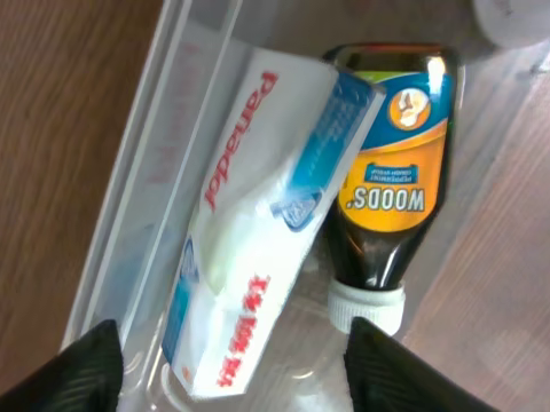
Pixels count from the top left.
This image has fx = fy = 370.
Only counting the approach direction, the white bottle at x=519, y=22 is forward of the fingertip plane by 79 mm.
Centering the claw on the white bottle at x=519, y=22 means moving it 103 mm to the right and 74 mm up.
